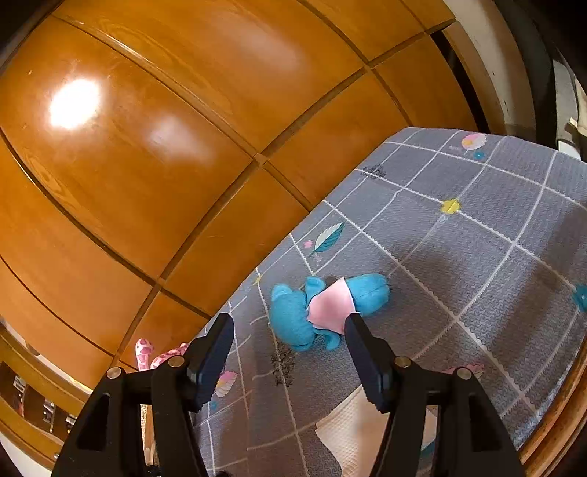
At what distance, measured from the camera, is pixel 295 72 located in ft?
1.21

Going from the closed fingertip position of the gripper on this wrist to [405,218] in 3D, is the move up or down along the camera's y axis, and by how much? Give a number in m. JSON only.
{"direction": "up", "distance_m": 0.088}

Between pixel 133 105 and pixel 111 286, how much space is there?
0.44 metres

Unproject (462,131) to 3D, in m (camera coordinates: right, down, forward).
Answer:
(0.321, -0.230, 0.274)

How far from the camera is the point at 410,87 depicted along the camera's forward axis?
16.97 inches

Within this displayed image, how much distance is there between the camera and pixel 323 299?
25.3 cm

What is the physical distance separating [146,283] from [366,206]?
0.53 m

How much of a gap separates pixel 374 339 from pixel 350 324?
0.067ft

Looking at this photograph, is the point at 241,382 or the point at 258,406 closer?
the point at 258,406

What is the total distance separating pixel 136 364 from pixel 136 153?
0.65 meters

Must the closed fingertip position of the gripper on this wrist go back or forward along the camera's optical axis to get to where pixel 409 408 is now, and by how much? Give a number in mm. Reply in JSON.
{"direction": "back", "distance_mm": 80}

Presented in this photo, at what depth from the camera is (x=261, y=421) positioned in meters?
0.24

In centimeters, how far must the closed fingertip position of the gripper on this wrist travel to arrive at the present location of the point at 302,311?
13.2

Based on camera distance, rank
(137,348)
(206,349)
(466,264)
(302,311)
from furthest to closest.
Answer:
(137,348) > (302,311) > (466,264) > (206,349)

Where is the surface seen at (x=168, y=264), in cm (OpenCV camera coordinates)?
(-28.7, 2.1, 48.2)

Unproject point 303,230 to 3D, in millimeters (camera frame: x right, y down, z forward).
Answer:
(30, -52, 457)

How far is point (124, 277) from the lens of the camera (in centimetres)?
45.6

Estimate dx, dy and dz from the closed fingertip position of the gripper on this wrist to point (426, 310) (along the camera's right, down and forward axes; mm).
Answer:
(138, 19, 63)

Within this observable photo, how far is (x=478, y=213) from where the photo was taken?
0.631 feet

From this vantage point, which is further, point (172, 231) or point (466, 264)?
point (172, 231)

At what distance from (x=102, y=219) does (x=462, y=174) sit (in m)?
0.70

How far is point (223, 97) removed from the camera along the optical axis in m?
0.36

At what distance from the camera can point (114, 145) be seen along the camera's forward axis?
329 millimetres

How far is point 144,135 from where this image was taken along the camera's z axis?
1.136ft

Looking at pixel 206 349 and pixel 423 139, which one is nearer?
pixel 206 349

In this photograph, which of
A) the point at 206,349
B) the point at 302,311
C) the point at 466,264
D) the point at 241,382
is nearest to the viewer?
the point at 206,349

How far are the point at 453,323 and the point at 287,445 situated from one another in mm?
223
